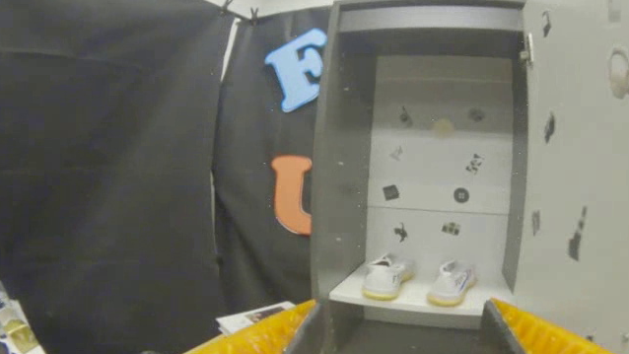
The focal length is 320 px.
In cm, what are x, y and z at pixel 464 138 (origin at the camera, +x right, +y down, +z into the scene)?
(33.7, -10.3, 66.0)

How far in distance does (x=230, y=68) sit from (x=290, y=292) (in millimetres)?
1016

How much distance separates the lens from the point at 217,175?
47.24 inches

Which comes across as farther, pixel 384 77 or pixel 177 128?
pixel 177 128

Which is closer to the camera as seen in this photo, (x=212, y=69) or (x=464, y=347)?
(x=464, y=347)

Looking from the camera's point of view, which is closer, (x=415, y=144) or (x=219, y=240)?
(x=415, y=144)

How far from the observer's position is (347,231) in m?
0.664

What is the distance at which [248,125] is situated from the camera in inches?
46.26

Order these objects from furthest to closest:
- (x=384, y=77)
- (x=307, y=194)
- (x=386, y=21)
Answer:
(x=307, y=194) → (x=384, y=77) → (x=386, y=21)

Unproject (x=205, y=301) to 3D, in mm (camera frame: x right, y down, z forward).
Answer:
(-463, 541, 1114)

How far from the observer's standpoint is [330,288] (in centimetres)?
58.1

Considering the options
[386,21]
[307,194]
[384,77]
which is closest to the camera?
[386,21]

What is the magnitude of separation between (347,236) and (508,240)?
355mm

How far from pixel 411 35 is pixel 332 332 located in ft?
2.396

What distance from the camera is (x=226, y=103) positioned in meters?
1.207

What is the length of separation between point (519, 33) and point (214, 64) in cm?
109.5

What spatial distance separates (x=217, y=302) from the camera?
1.161 metres

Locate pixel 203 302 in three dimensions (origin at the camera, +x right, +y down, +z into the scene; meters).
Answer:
(-0.470, 0.543, 1.105)

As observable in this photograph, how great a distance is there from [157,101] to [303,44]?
59.6 cm

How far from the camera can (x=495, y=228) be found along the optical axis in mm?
623

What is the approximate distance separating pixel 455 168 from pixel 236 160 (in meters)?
0.794

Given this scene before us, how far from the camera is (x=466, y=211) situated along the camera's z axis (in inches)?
25.78

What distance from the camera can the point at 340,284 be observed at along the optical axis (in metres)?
0.606
